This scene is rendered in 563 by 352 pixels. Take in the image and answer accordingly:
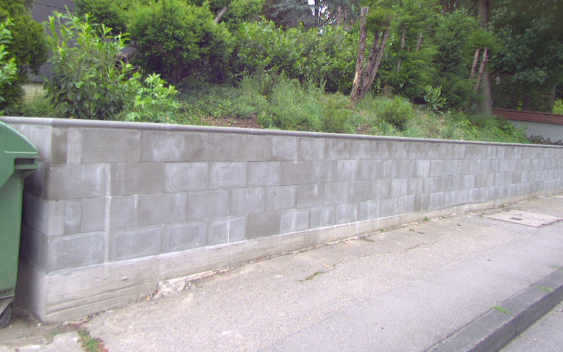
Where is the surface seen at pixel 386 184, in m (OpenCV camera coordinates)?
(1.39, 0.10, 6.56)

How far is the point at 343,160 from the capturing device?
5.76 meters

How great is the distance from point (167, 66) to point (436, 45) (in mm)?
8167

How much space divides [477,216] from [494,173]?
1.77m

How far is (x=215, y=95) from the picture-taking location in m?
7.16

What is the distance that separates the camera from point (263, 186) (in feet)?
15.7

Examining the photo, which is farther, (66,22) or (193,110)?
(193,110)

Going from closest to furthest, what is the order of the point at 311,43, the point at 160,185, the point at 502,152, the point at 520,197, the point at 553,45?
the point at 160,185
the point at 502,152
the point at 520,197
the point at 311,43
the point at 553,45

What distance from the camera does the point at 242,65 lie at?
372 inches

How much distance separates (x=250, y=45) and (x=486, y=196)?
209 inches

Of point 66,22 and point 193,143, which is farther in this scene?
point 66,22

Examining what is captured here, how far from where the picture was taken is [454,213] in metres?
8.16

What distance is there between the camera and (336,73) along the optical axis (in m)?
11.8

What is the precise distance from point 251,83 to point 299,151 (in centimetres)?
297

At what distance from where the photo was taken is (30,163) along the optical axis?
9.54 ft

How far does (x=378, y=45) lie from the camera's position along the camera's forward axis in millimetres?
10548

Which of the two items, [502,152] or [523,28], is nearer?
[502,152]

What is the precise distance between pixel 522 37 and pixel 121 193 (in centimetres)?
1780

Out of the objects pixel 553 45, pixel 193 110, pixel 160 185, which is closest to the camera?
pixel 160 185

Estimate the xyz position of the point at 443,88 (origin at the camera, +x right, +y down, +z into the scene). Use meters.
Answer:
(4.52, -2.40, 13.84)

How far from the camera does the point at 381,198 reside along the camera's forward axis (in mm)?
6489

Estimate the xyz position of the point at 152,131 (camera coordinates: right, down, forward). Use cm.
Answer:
(-105, -34, 369)

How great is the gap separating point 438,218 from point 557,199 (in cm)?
523
